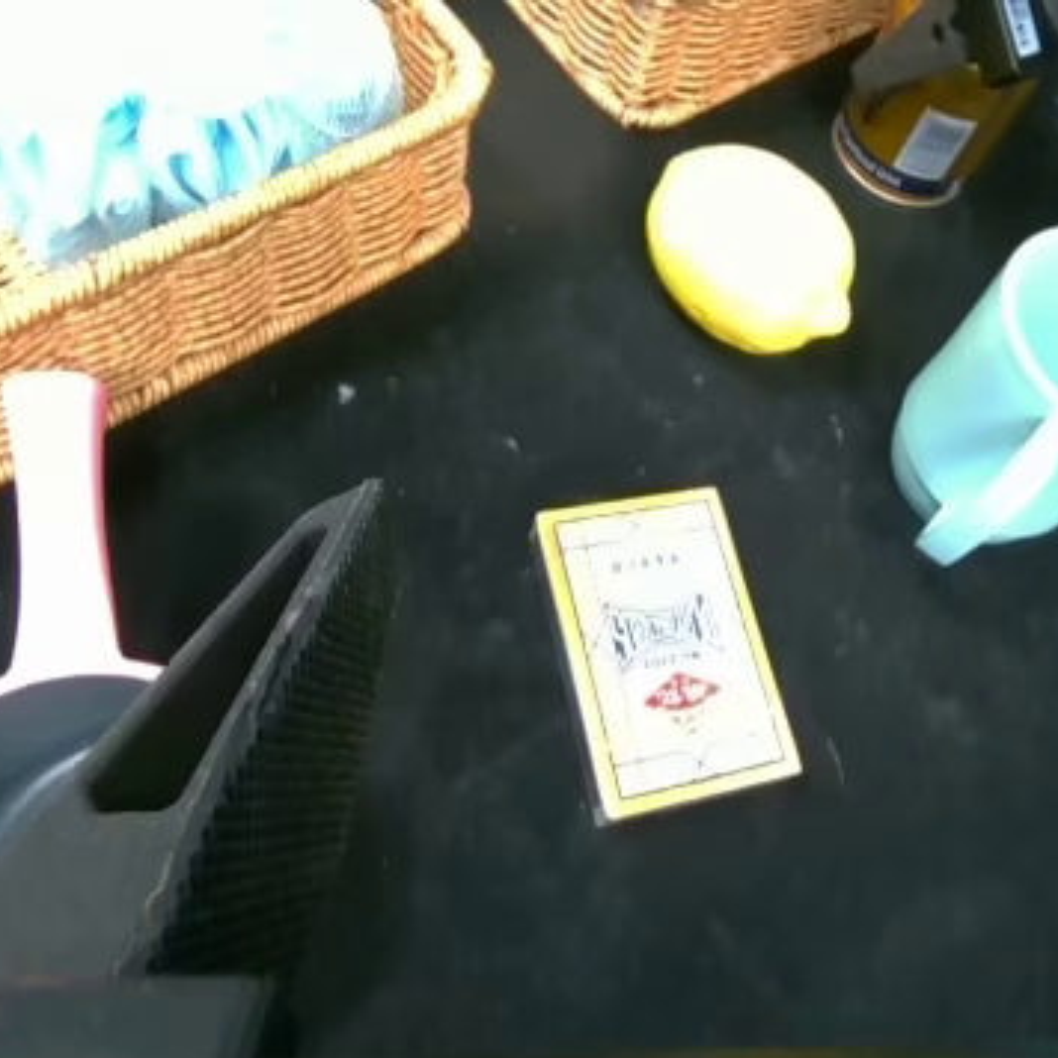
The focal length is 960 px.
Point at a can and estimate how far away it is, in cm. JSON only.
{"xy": [919, 132], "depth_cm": 39.6}
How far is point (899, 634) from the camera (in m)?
0.335
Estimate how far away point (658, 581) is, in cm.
30.4
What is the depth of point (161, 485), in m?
0.297
